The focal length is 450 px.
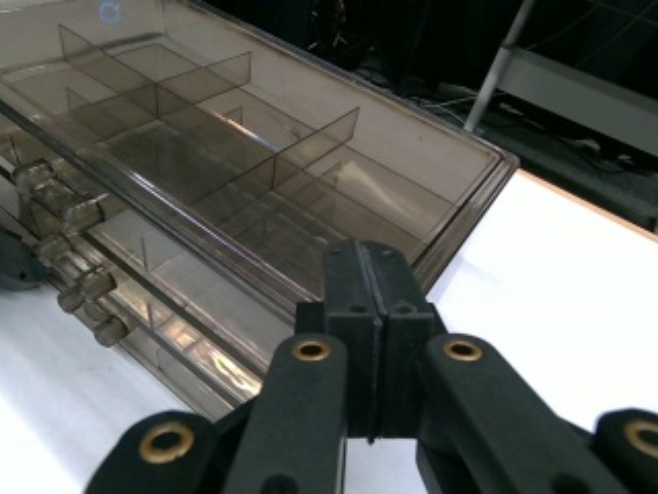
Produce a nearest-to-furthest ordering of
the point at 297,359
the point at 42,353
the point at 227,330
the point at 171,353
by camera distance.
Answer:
the point at 297,359 → the point at 227,330 → the point at 171,353 → the point at 42,353

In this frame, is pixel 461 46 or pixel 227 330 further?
pixel 461 46

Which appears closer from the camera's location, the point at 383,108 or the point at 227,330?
the point at 227,330

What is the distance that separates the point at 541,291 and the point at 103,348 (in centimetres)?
25.6

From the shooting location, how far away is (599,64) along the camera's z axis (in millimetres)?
1619

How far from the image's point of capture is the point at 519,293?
11.18 inches

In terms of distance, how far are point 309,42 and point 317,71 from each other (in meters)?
1.585

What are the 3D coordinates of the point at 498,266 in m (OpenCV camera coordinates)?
(0.112, 0.013, 0.298)

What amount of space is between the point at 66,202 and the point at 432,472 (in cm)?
13.7

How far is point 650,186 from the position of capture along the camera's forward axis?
1.830 meters

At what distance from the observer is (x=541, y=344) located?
0.258 metres

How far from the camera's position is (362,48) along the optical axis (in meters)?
1.880

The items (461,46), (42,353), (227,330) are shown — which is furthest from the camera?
(461,46)

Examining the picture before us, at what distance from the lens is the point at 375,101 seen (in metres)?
0.217

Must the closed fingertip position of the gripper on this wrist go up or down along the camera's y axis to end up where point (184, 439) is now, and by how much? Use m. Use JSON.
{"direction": "down", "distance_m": 0.018}

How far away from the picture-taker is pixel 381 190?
0.740 feet

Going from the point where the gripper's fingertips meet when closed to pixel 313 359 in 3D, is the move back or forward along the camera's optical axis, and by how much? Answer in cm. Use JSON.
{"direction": "back", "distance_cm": 4.5}

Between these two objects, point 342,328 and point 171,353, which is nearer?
point 342,328

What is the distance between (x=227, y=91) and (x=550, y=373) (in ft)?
0.763

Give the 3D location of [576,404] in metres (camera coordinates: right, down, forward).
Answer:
(0.129, 0.082, 0.235)

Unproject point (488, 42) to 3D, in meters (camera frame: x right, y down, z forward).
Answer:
(0.636, -0.819, 1.792)

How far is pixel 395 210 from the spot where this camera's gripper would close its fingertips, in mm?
114

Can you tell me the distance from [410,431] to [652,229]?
192.0 centimetres

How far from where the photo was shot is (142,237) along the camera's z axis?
0.139 meters

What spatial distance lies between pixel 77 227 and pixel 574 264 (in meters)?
0.306

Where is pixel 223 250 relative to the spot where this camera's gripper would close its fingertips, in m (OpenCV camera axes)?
(-0.035, -0.006, 0.007)

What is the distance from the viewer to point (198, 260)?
12.3 centimetres
